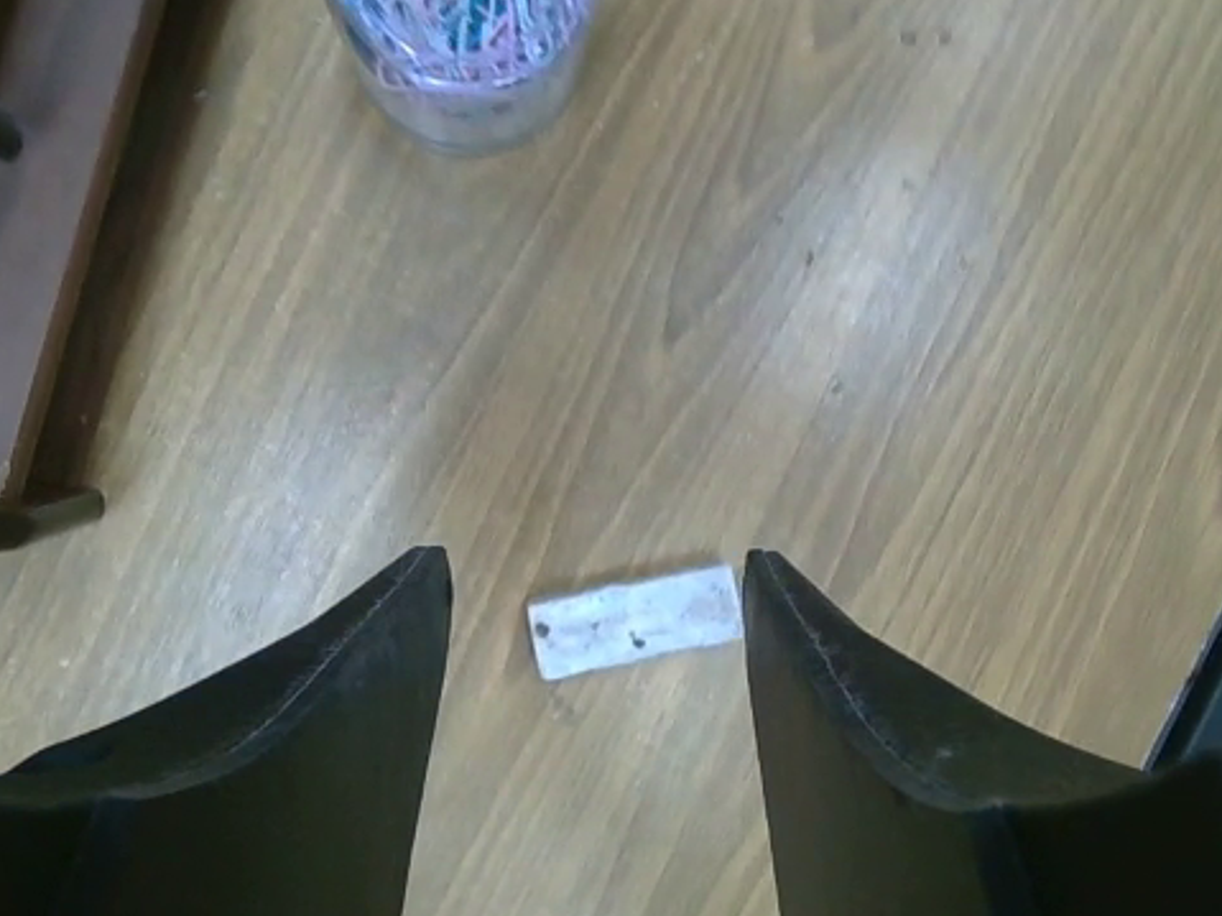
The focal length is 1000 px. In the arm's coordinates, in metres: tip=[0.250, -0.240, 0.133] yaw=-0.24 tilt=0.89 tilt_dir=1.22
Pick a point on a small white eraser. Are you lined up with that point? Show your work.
Small white eraser: pixel (621, 623)
Spot straight below the gripper: (554, 520)
Offset right in the image ≈ 0.017 m
Offset up in the image ≈ -0.026 m
Image right, in the arm's axes = (cos(yaw), sin(yaw)) = (cos(-0.24), sin(-0.24)) = (0.971, -0.238)
Image up, in the arm's axes = (-sin(yaw), cos(yaw)) = (0.238, 0.971)
Move = offset right × image right + offset up × image up = 0.017 × (0.971, -0.238) + (-0.026) × (0.238, 0.971) = (0.010, -0.029) m
New position = tip + move = (0.250, -0.240) + (0.010, -0.029) = (0.260, -0.269) m
Distance to move = √(0.010² + (-0.029)²) = 0.031 m
Lined up (within 0.02 m)? 0.031 ≥ 0.02, so no
